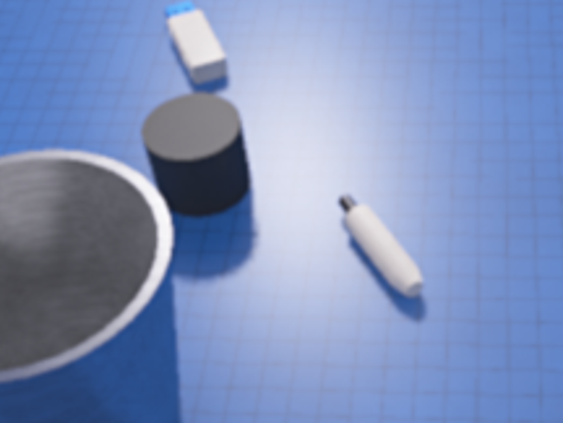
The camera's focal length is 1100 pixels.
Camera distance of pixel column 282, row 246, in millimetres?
The depth is 392 millimetres.
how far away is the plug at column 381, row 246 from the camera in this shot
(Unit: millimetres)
372 millimetres from the camera.
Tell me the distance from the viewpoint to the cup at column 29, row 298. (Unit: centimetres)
Around 34.2 centimetres.
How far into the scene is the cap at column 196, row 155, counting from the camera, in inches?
15.3 inches, roughly.
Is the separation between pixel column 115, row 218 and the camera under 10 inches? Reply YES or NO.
NO.
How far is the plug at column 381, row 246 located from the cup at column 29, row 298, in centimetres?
Looks like 11.6 centimetres.
